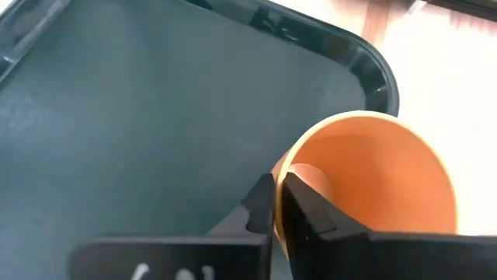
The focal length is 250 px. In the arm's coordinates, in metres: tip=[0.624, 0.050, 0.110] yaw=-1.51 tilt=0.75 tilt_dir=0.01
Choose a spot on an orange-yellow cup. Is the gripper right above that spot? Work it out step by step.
Orange-yellow cup: pixel (371, 166)
Spot straight below the gripper: (258, 212)
Error right in the picture ≈ 0.059 m
Error up in the picture ≈ 0.016 m
Picture right, in the arm's axes = (cos(yaw), sin(yaw)) = (cos(-1.51), sin(-1.51)) = (0.061, -0.998)
Picture up, in the arm's axes = (-sin(yaw), cos(yaw)) = (0.998, 0.061)
Move = error right × picture right + error up × picture up = 0.059 × (0.061, -0.998) + 0.016 × (0.998, 0.061) = (0.020, -0.058) m
Goal = tip + move = (0.624, 0.050) + (0.020, -0.058) = (0.644, -0.008) m
Length of the move = √(0.020² + (-0.058)²) = 0.061 m
Lined up (within 0.02 m)? 0.061 ≥ 0.02, so no
